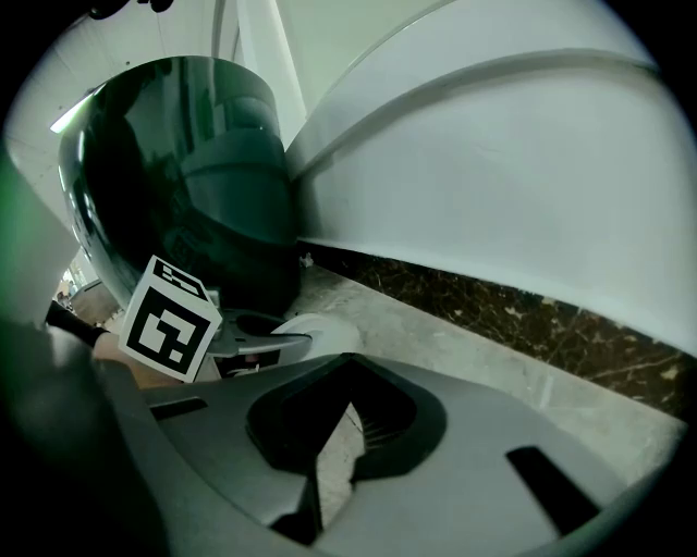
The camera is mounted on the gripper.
- Camera distance of point <379, 297> in mm?
= 357
- How far from the camera would you say point <499, 310> is in mm?
= 164
- how far apart point <307, 190> and point <499, 310>
In mm, please.
= 540
- For this image, is the camera closer to point <390, 170> or not, when compared with point <307, 190>?
= Yes
- What's the z-distance of point <391, 258> from the camera in mm?
= 294
- How far are point <391, 258> and point <390, 170> from each other in mm?
= 149
